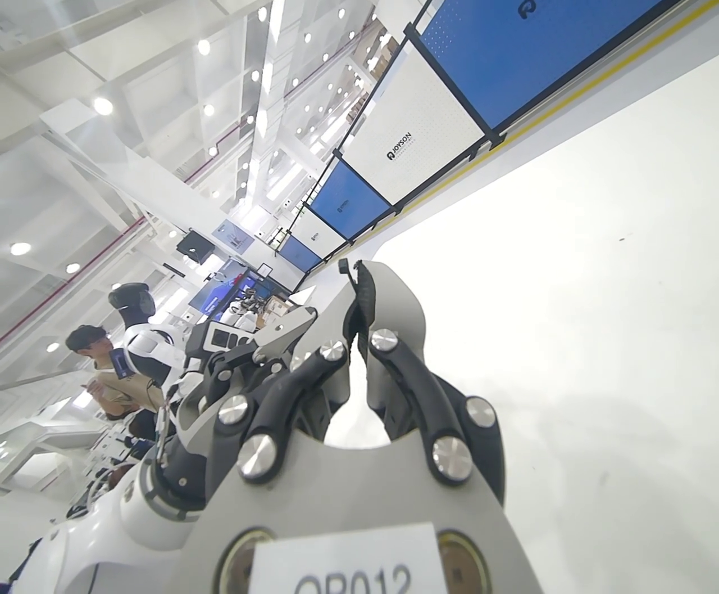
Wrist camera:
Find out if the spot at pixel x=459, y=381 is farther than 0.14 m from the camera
yes
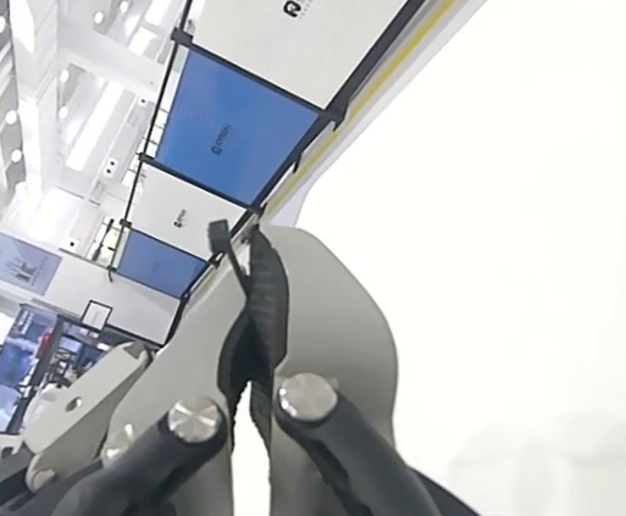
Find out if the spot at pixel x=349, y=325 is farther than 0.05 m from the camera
yes
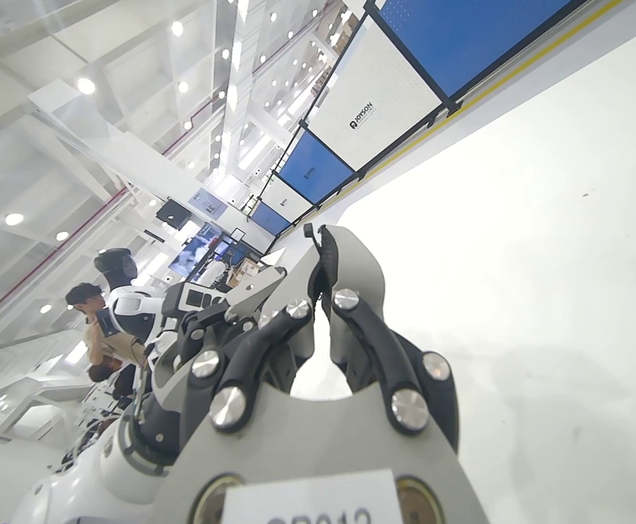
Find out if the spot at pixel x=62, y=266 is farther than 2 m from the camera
yes
